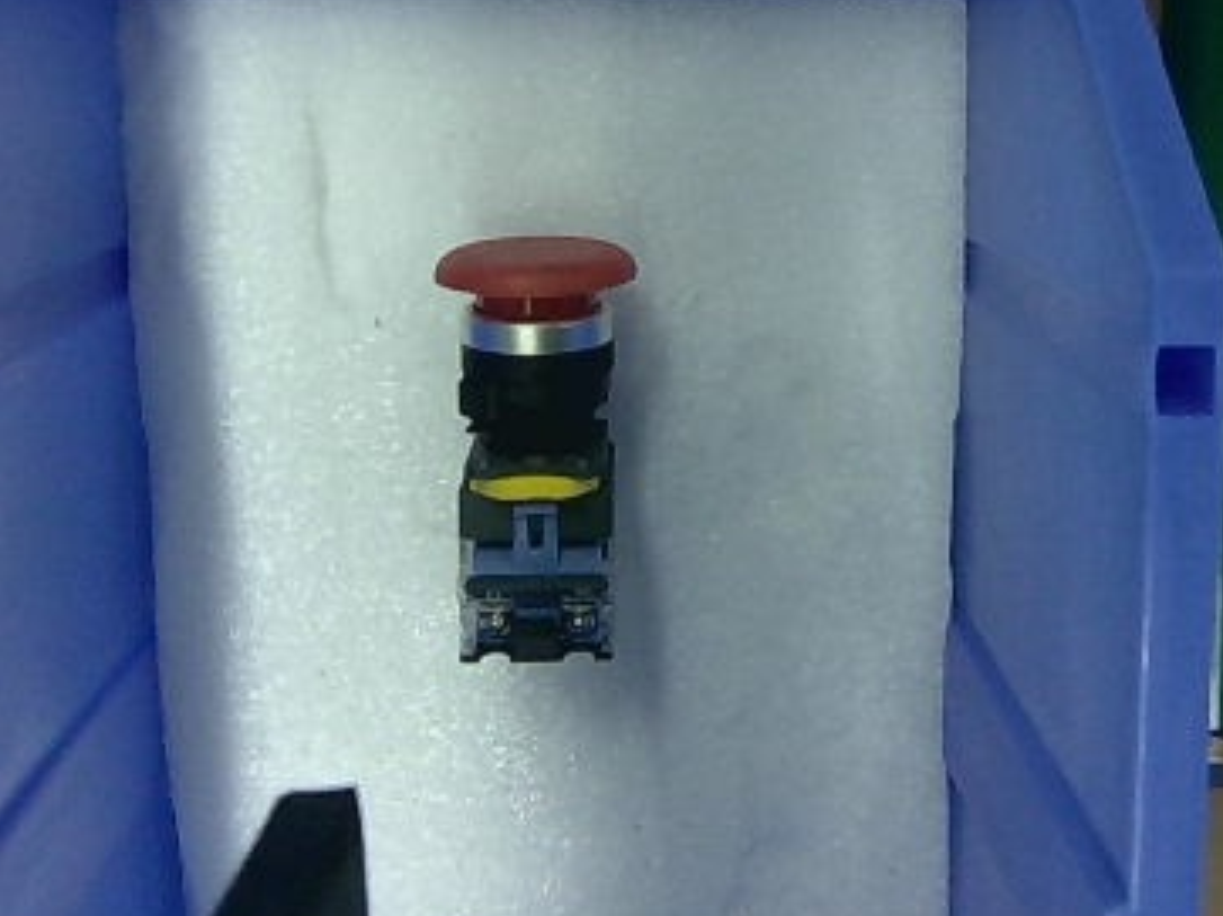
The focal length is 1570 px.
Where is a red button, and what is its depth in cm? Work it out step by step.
Pixel: (521, 275)
Edge pixels: (437, 278), (633, 278)
Apparent size = 633 - 437 = 196 px
Real size ≈ 3.6 cm
Distance = focal length × real size / apparent size = 1570 × 3.6 / 196 = 28.8 cm
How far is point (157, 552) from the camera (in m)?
0.320
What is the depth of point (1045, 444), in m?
0.269
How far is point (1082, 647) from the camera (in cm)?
25.2
